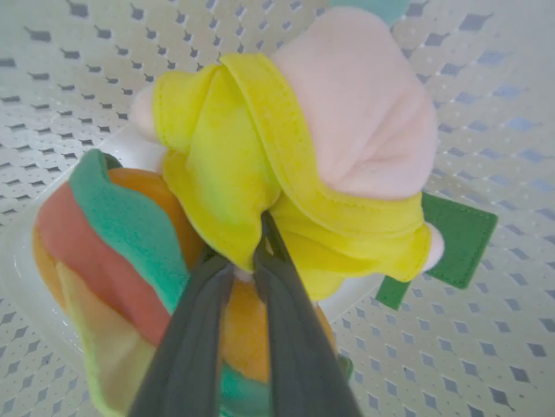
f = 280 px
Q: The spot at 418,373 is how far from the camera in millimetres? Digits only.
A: 161
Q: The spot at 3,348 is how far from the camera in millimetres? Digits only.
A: 148
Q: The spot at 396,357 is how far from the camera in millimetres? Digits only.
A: 175
